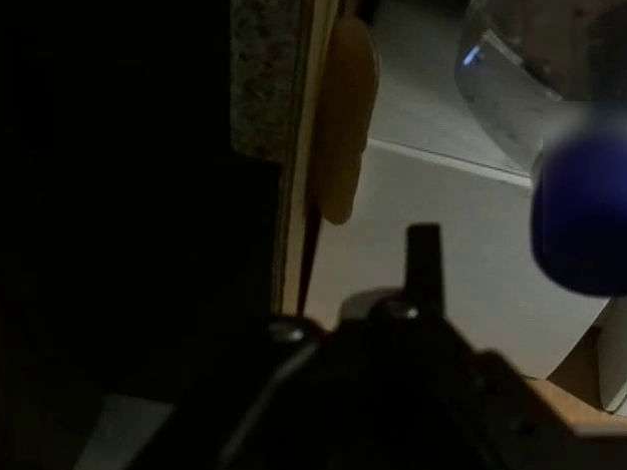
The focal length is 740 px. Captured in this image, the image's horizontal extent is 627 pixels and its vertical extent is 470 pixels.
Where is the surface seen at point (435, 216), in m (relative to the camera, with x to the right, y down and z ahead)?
(0.054, -0.008, 0.321)

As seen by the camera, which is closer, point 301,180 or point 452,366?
point 452,366

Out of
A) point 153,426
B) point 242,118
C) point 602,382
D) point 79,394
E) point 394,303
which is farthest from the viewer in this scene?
point 153,426

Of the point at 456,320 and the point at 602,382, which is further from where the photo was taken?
the point at 602,382

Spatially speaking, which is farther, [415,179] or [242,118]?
[242,118]

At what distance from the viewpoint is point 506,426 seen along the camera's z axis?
87mm

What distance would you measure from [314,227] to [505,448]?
0.890 ft

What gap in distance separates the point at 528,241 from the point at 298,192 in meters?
0.106

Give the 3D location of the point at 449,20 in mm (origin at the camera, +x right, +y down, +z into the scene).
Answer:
(67, -106, 353)

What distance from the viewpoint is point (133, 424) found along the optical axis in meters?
3.233

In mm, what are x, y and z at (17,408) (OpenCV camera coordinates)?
(-885, 526, 2478)

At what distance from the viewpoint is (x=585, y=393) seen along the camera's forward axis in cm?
40.4

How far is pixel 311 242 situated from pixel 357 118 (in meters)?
0.101

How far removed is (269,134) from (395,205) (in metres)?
0.322

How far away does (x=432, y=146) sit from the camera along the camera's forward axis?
0.298 metres

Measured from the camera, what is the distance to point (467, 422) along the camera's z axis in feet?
0.290

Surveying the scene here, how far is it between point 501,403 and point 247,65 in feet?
1.686

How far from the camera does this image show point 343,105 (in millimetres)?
272

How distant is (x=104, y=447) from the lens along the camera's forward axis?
316.3cm

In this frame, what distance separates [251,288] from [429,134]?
7.250 feet

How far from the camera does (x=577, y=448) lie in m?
0.081

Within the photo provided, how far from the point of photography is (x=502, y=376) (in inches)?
3.79

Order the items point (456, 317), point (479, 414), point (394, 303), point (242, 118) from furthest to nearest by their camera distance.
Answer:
point (242, 118) → point (456, 317) → point (394, 303) → point (479, 414)
